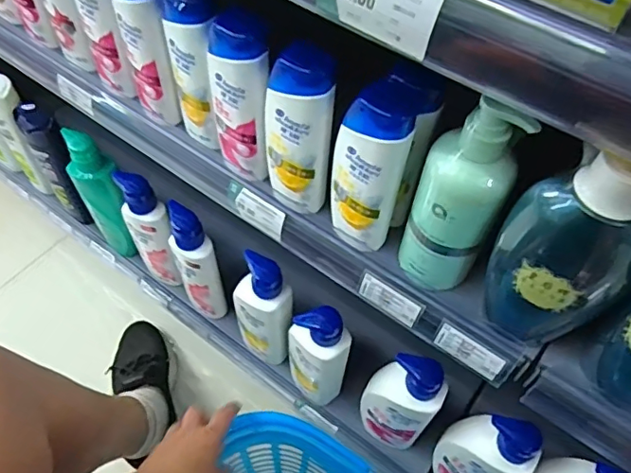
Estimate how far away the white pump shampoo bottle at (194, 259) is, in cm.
71.4
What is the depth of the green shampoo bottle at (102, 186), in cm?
75.5
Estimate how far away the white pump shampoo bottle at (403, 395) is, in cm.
62.7
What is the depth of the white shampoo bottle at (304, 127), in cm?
45.2
